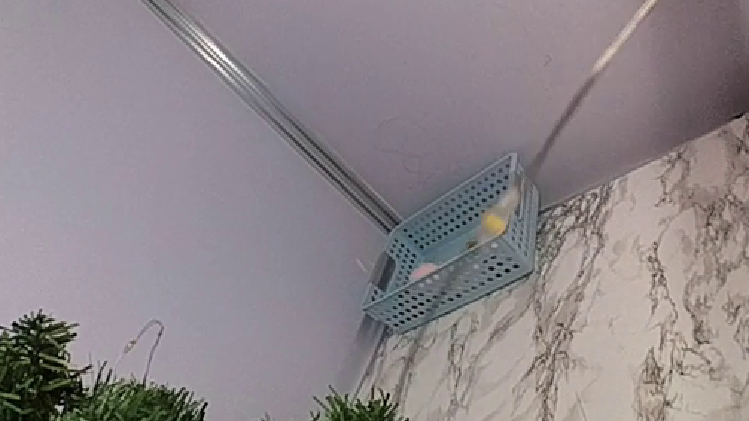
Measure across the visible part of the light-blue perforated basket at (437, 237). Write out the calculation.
True span ≈ 32.0 cm
Edge pixels: (365, 312), (538, 201)
Span in pixels = √((538 - 365)² + (312 - 201)²) = 206 px
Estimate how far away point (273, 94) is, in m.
0.90
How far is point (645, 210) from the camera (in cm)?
56.0
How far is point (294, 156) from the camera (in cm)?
91.1
